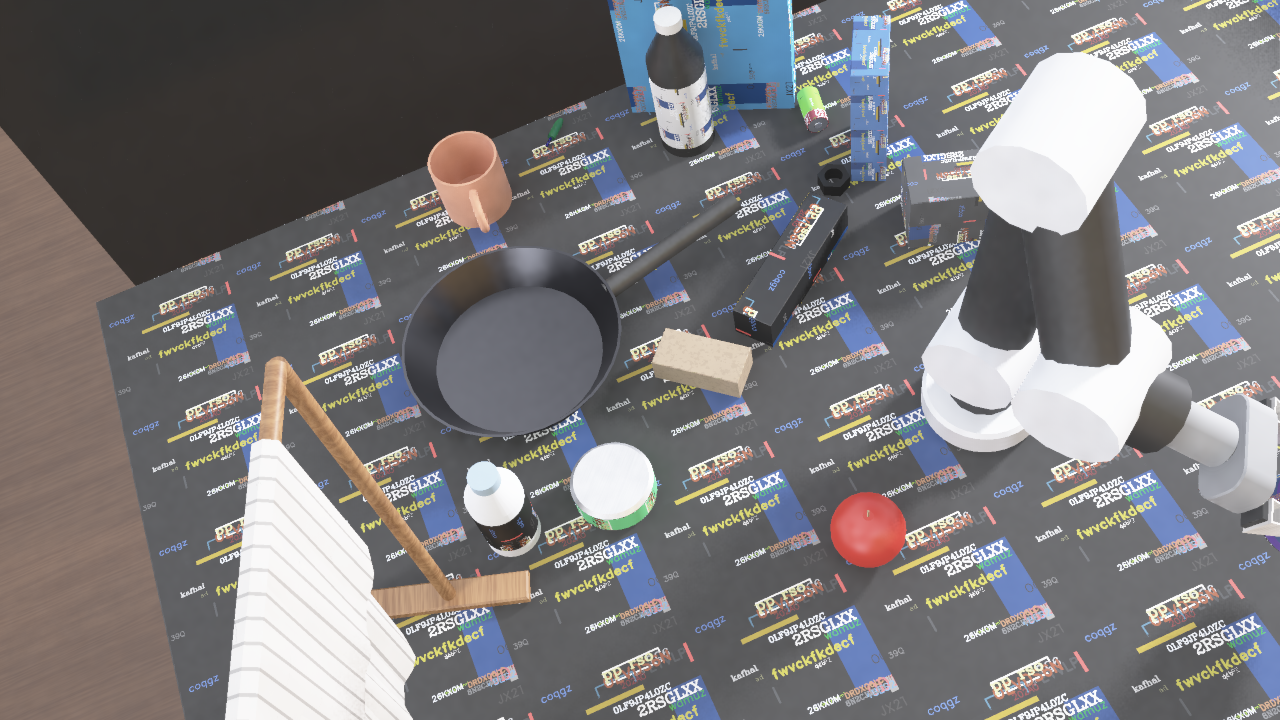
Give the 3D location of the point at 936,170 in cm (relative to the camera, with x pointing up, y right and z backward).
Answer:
(20.0, 31.4, -137.8)

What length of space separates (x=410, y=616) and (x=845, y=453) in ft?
1.520

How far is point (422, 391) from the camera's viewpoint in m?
1.388

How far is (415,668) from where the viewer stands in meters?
1.264

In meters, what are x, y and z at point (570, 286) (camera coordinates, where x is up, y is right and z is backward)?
(0.082, -0.077, -1.452)

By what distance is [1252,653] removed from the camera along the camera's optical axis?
1.157 metres

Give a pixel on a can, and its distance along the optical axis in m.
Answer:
(613, 486), 1.294 m

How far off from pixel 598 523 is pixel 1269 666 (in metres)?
0.623

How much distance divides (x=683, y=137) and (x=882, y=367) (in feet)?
1.203

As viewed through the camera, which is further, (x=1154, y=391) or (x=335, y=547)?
(x=1154, y=391)

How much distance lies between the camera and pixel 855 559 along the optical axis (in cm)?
121.5

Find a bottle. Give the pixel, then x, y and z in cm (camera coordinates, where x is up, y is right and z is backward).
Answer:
(501, 509), at (-14.1, -13.1, -123.0)

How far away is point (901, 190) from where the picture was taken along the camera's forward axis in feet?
4.715

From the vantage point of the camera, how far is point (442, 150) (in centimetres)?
151.2

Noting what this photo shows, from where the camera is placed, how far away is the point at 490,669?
125.2cm

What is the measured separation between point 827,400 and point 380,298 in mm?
528

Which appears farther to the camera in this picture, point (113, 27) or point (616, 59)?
point (616, 59)

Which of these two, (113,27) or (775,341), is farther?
(113,27)

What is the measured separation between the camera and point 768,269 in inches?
54.67
